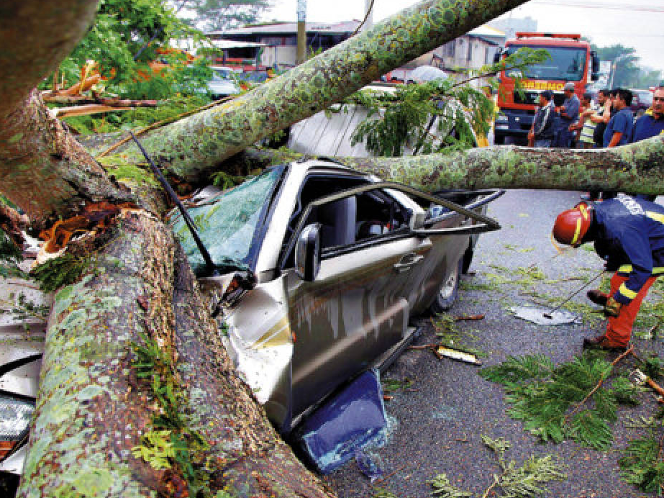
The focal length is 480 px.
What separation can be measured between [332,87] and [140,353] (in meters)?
2.30

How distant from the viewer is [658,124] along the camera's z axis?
20.5 feet

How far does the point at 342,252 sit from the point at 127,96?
4172 mm

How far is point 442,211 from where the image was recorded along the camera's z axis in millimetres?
4157

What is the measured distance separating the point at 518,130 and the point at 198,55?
1024 centimetres

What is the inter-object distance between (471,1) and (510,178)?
146cm

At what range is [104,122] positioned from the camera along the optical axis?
4182mm

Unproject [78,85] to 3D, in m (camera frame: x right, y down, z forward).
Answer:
(-1.93, -1.25, 3.55)

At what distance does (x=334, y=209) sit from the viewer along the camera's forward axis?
3.23m

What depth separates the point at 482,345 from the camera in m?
4.12

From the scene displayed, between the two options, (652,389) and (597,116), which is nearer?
(652,389)

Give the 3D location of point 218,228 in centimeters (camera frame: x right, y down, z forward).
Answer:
(-64, -12, 268)

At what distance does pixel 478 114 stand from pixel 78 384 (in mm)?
4285

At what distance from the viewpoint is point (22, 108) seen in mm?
1431

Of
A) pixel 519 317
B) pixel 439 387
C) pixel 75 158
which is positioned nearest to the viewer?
pixel 75 158

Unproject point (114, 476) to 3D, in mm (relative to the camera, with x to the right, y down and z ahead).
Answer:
(-512, 534, 1110)

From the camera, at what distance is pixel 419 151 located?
4721 millimetres

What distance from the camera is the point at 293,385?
2357 millimetres

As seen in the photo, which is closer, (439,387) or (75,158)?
(75,158)

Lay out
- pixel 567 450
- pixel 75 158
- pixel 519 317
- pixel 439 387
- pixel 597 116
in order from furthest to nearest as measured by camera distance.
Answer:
1. pixel 597 116
2. pixel 519 317
3. pixel 439 387
4. pixel 567 450
5. pixel 75 158

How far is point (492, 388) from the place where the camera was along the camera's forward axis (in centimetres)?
352

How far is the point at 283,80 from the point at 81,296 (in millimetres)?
2192

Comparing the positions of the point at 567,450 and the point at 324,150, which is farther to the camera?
the point at 324,150
